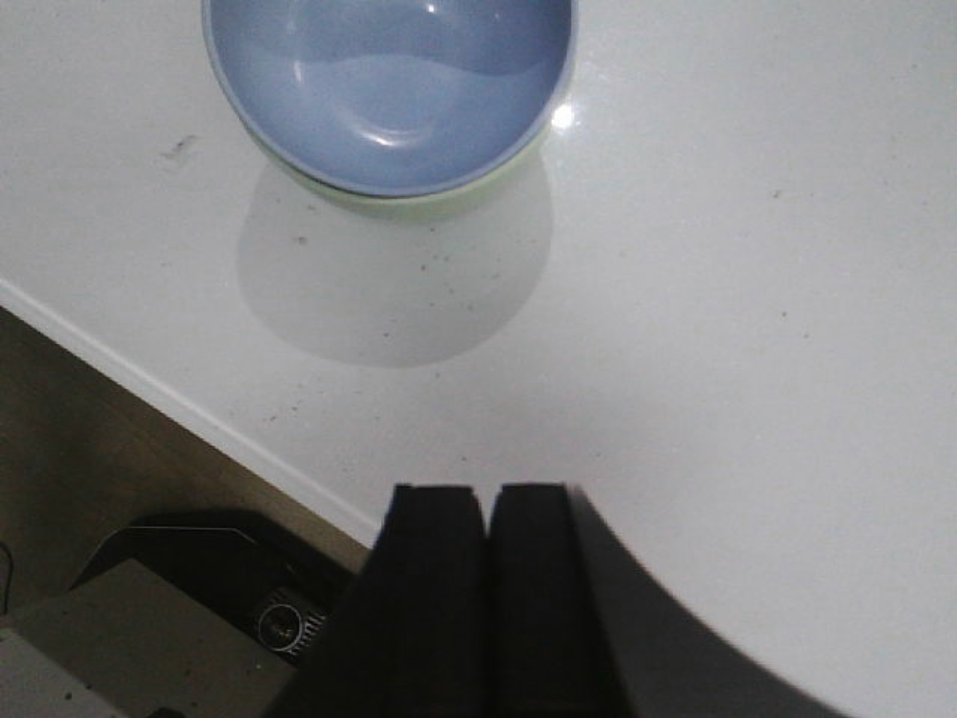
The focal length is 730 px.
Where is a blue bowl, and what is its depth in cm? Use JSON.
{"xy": [386, 97], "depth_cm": 34.0}
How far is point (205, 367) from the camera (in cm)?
31.3
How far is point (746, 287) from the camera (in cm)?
31.7
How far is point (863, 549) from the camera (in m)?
0.287
